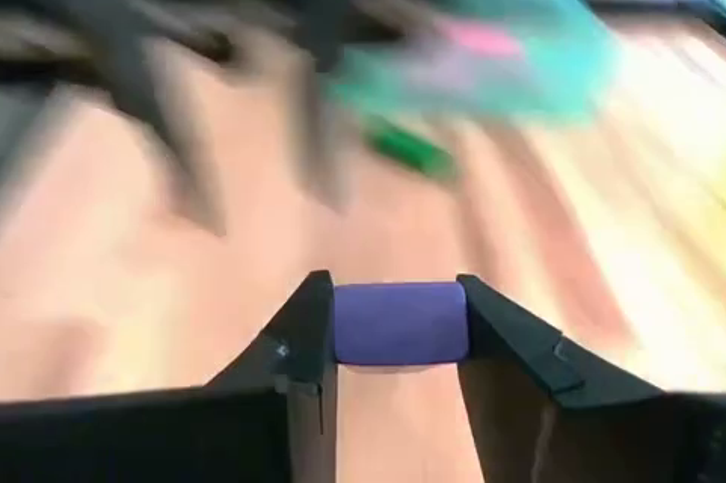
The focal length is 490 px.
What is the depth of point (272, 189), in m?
0.362
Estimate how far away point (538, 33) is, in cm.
54.3
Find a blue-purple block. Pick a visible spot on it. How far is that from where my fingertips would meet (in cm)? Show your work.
Where the fingertips would meet: at (416, 295), depth ≈ 10.9 cm
Blue-purple block: at (396, 335), depth ≈ 8.2 cm
Ahead = object depth - fingertip depth = 8.2 - 10.9 = -2.7 cm
Right of the fingertips ≈ -0.6 cm
Down from the fingertips ≈ 0.2 cm
Distance = sqrt(ahead^2 + right^2 + down^2) = sqrt((-2.7)^2 + (-0.6)^2 + 0.2^2) = 2.8 cm
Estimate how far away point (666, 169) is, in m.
0.409
